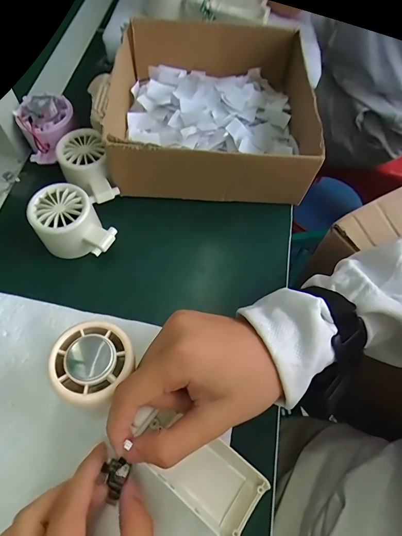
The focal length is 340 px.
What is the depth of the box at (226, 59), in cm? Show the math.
Edges: (102, 125), (322, 125)
Actual size ≈ 24.6 cm
Size in pixels = 322 − 102 = 220 px
Distance from the camera = focal length × actual size / size in pixels = 340 × 24.6 / 220 = 38.0 cm
